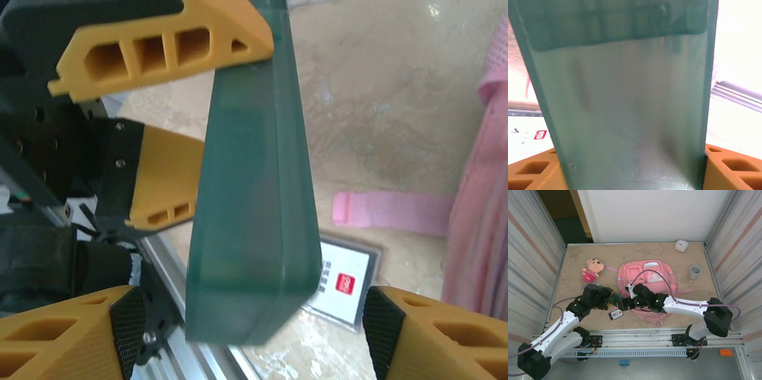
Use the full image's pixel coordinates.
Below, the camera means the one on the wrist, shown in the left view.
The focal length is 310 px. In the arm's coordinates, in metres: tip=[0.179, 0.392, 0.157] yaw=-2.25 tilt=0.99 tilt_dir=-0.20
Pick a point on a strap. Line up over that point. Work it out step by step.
Strap: pixel (396, 211)
Spot straight below the gripper: (254, 300)
Offset right in the image ≈ 0.018 m
Offset up in the image ≈ 0.059 m
Image right, in the arm's axes = (cos(yaw), sin(yaw)) = (cos(-2.25), sin(-2.25)) = (-0.628, -0.778)
Image up, in the arm's axes = (-sin(yaw), cos(yaw)) = (0.778, -0.628)
Move = offset right * image right + offset up * image up = 0.018 * (-0.628, -0.778) + 0.059 * (0.778, -0.628) = (0.035, -0.051) m
New position = tip + move = (0.179, 0.392) + (0.035, -0.051) = (0.214, 0.341) m
Distance to move = sqrt(0.035^2 + (-0.051)^2) = 0.062 m
Lined up before the move (within 0.02 m)? 0.062 >= 0.02, so no
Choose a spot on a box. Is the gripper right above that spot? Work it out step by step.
Box: pixel (247, 206)
Spot straight below the gripper: (254, 300)
Offset right in the image ≈ 0.017 m, ignoring height (the point only appears left of the landing spot because of the viewpoint)
Offset up in the image ≈ 0.019 m
Image right, in the arm's axes = (cos(yaw), sin(yaw)) = (cos(-2.25), sin(-2.25)) = (-0.628, -0.778)
Image up, in the arm's axes = (-sin(yaw), cos(yaw)) = (0.778, -0.628)
Move = offset right * image right + offset up * image up = 0.017 * (-0.628, -0.778) + 0.019 * (0.778, -0.628) = (0.004, -0.025) m
New position = tip + move = (0.179, 0.392) + (0.004, -0.025) = (0.183, 0.367) m
Distance to move = sqrt(0.004^2 + (-0.025)^2) = 0.025 m
Lined up (within 0.02 m)? 0.025 >= 0.02, so no
